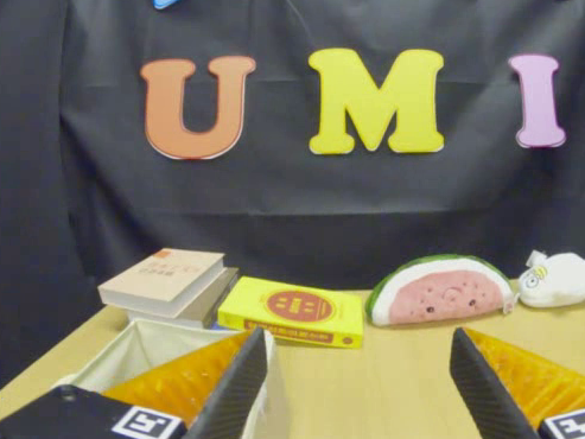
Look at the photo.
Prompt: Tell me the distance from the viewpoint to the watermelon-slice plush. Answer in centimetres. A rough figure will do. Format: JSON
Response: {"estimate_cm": 69}

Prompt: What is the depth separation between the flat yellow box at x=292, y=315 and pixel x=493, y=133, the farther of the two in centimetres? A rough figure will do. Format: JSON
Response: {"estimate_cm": 21}

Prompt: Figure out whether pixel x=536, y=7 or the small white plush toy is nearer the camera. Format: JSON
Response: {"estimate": "small white plush toy"}

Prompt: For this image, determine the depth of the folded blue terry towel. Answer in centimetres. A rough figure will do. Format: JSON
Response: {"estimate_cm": null}

